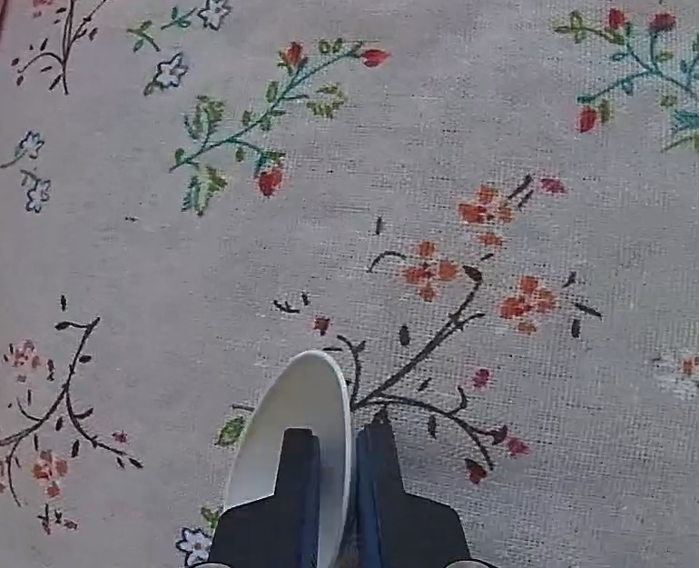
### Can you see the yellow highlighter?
No.

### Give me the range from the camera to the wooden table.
Not in the image.

